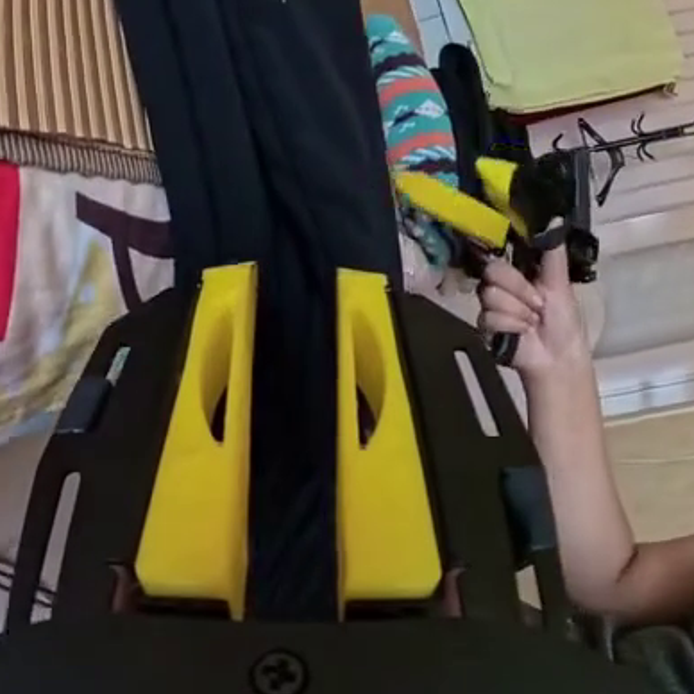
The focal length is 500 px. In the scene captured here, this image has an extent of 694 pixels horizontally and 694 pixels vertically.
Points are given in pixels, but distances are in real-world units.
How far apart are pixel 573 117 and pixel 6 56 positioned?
2573 mm

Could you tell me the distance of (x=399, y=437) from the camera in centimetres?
8.5

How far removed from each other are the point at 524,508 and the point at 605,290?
2751 mm

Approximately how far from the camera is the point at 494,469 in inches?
3.19

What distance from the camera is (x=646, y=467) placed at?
1510 mm

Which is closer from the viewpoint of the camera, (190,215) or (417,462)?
(417,462)

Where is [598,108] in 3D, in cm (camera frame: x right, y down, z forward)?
(125.3, -111.8, 214.3)

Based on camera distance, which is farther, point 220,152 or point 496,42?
point 496,42

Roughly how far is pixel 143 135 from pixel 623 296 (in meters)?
2.745

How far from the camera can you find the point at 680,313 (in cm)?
242.3

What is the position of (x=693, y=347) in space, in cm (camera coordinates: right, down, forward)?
(190.3, 5.4, 245.6)

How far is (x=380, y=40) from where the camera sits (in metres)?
0.755

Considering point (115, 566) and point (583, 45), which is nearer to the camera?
point (115, 566)

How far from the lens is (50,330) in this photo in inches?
7.16

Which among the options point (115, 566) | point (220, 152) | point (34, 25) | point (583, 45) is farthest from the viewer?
point (583, 45)

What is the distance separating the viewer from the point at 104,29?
0.652 ft

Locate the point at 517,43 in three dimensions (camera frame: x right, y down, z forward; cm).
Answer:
(79.5, -132.1, 194.8)

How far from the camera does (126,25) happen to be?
20.5 cm

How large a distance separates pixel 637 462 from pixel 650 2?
6.632 ft

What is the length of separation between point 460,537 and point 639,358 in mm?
2972

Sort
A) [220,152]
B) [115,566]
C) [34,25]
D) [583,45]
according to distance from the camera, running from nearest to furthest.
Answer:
[115,566] → [34,25] → [220,152] → [583,45]

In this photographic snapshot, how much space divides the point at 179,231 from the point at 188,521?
19.2cm

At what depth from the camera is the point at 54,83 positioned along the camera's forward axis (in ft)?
0.559
